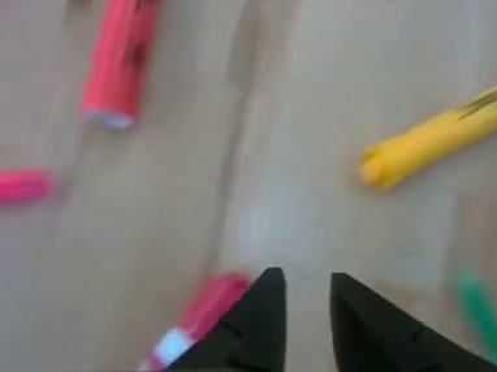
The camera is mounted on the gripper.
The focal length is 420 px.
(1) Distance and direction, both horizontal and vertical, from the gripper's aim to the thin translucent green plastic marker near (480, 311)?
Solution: 77 millimeters right, then 43 millimeters down
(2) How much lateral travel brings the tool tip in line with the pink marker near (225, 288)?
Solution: 27 millimeters left
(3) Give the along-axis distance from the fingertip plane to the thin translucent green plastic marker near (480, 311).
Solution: 56 millimeters
